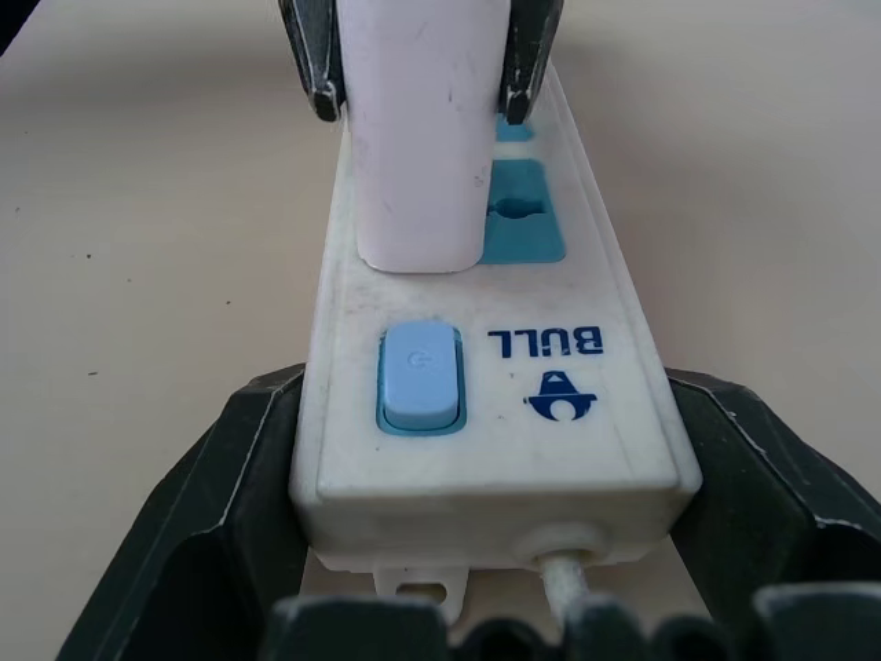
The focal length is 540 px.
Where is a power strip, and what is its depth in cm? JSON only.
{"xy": [543, 446], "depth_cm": 7.4}
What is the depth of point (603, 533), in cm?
7.8
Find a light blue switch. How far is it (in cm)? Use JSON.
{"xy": [420, 372], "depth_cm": 7.8}
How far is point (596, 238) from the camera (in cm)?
10.3
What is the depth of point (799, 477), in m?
0.062
